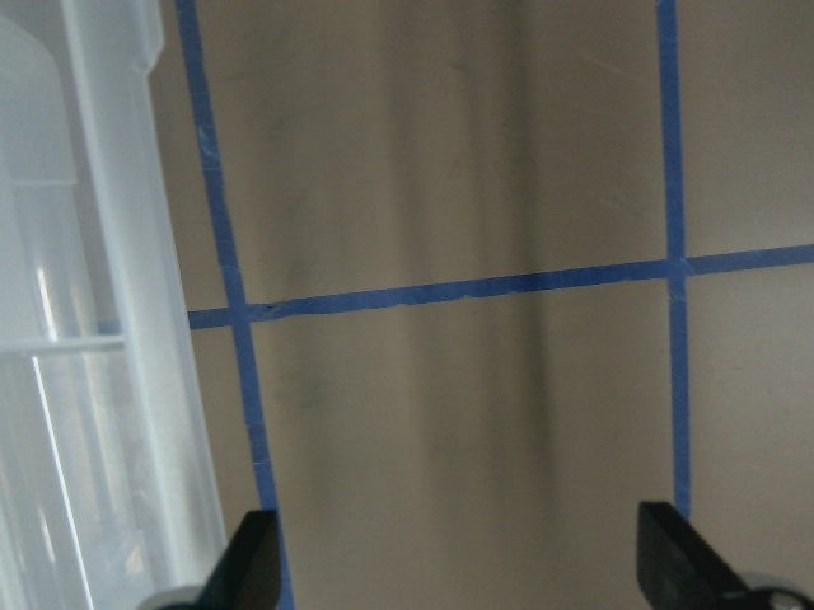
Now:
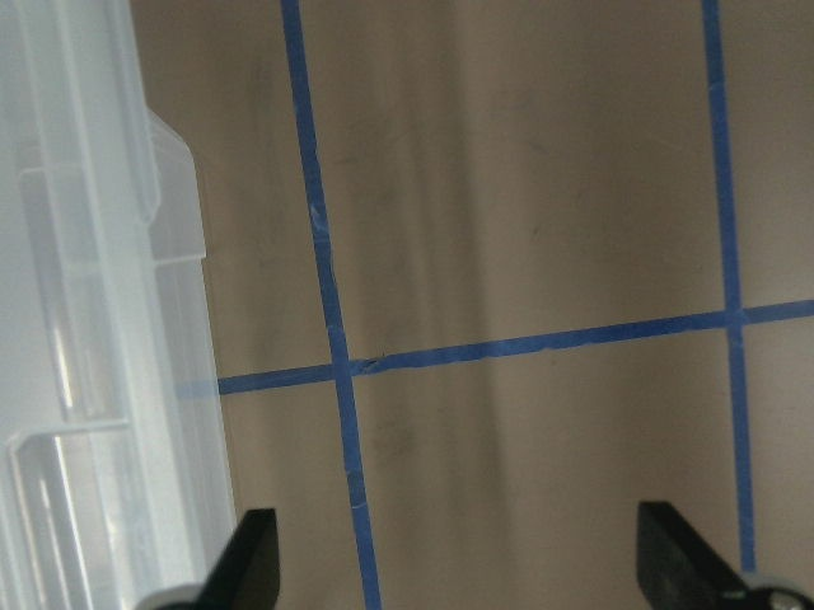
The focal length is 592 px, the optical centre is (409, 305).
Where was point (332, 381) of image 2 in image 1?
[228, 327]
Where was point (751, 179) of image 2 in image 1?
[704, 109]
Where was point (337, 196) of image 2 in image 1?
[229, 118]
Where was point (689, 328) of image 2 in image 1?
[627, 277]
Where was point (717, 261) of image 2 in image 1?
[661, 202]
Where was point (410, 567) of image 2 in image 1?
[316, 527]
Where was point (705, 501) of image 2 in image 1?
[636, 465]
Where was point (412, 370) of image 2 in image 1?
[317, 317]
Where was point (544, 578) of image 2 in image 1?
[461, 542]
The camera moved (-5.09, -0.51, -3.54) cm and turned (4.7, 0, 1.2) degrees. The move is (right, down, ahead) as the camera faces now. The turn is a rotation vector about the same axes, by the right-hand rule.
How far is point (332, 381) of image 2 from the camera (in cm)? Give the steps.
In image 1: (228, 327)
Lens distortion: small
Corrected for the turn = (228, 327) rotated by (-4.7, 0, -1.2) degrees = (228, 380)
Parallax in x = 228 − 332 = -104 px
Pixels from centre = 228 − 409 = -181 px
Depth = (focal length × move right − pixels from centre × move ahead) / parallax = (592 × (-5.09) − (-181) × (-3.54)) / (-104) = (-3013.28 − 640.74) / (-104) = -3654.02 / (-104) = 35.1 cm
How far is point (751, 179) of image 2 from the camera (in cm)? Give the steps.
In image 1: (704, 109)
Lens distortion: small
Corrected for the turn = (704, 109) rotated by (-4.7, 0, -1.2) degrees = (693, 156)
Parallax in x = 693 − 751 = -58 px
Pixels from centre = 693 − 409 = 284 px
Depth = (focal length × move right − pixels from centre × move ahead) / parallax = (592 × (-5.09) − 284 × (-3.54)) / (-58) = (-3013.28 − (-1005.36)) / (-58) = -2007.92 / (-58) = 34.6 cm
